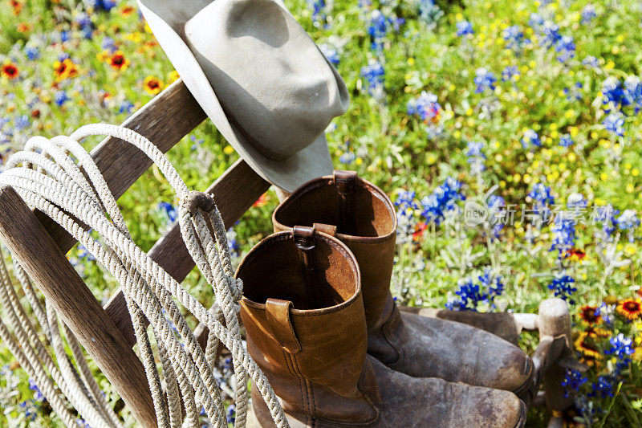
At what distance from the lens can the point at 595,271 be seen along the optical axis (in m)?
2.30

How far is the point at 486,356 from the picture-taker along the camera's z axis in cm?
175

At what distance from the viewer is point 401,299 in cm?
231

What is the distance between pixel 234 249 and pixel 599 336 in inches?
60.0

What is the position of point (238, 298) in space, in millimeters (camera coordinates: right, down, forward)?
(-176, 180, 1181)

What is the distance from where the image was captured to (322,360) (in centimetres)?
134

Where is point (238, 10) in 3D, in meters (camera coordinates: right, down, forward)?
(-0.24, -0.59, 1.62)

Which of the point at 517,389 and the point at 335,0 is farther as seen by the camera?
the point at 335,0

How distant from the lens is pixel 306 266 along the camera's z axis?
1493mm

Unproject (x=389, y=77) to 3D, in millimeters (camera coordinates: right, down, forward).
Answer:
(411, -817, 3312)

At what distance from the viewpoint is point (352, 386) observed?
1.44m

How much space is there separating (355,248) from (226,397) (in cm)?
106

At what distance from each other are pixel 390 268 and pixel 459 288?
70cm

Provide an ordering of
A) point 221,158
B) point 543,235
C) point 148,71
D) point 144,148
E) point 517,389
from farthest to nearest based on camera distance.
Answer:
point 148,71
point 221,158
point 543,235
point 517,389
point 144,148

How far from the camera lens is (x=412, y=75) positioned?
3293mm

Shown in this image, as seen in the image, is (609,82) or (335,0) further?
(335,0)

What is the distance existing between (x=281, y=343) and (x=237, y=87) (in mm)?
734

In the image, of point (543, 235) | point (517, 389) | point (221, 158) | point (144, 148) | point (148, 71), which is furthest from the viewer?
point (148, 71)

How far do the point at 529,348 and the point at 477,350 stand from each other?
47cm

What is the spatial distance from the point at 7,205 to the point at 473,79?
2.61 m

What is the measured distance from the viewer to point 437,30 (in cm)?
379

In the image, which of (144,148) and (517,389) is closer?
(144,148)

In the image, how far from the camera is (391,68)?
133 inches
